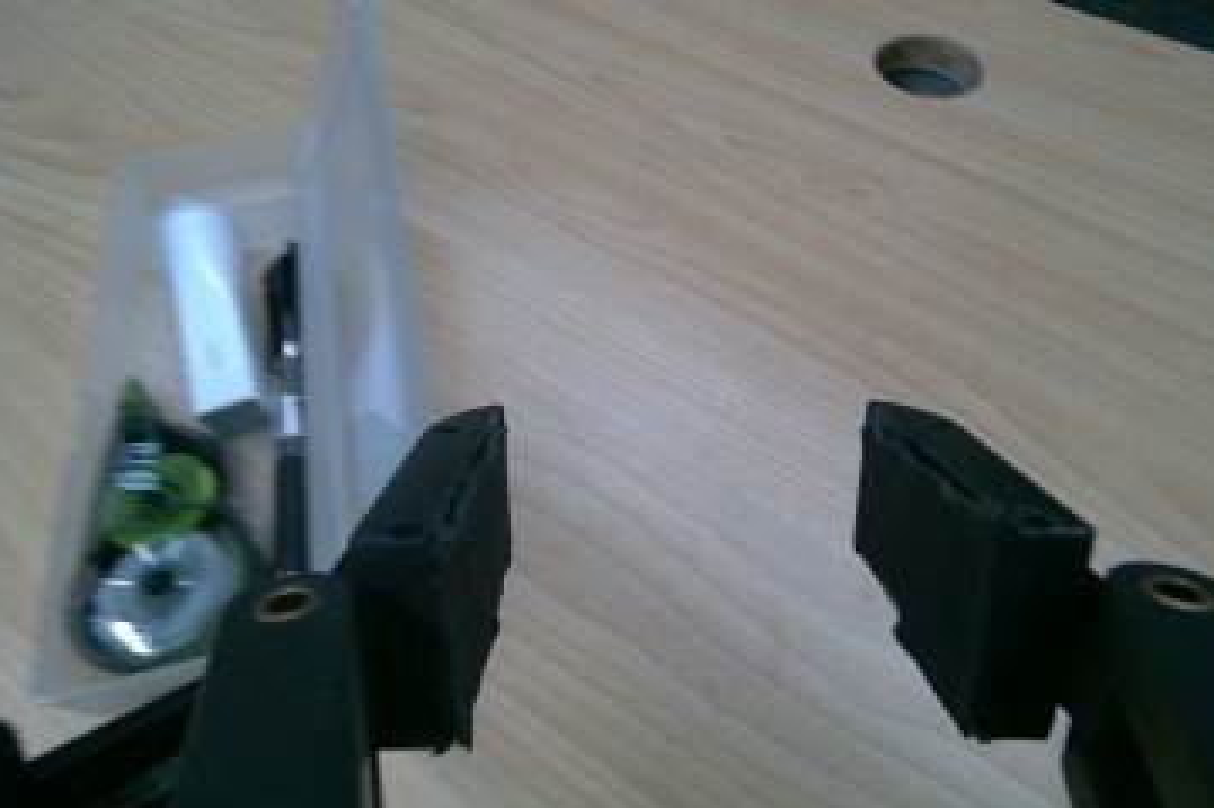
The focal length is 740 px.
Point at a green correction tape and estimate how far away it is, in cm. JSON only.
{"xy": [174, 559], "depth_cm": 20.1}
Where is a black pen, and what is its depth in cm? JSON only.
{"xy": [285, 339], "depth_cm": 25.4}
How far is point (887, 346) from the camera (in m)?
0.256
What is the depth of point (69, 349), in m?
0.261
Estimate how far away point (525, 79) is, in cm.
34.1
